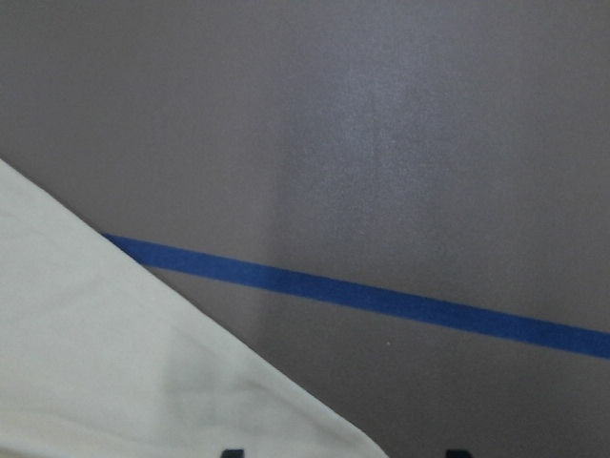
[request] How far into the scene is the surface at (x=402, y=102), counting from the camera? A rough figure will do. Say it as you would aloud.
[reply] two hundred nine millimetres
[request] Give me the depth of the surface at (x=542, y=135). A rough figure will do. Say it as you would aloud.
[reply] two hundred two millimetres
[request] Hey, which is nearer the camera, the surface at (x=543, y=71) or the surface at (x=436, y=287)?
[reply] the surface at (x=436, y=287)
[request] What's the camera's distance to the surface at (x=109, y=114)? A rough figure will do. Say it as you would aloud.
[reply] two hundred eleven millimetres
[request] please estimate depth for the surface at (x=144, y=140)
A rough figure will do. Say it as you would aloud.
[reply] two hundred seven millimetres
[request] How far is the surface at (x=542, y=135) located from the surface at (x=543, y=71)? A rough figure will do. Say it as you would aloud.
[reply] thirty-six millimetres
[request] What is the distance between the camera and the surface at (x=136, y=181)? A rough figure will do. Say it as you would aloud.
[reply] two hundred millimetres
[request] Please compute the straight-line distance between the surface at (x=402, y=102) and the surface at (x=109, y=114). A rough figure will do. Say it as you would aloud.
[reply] one hundred forty millimetres
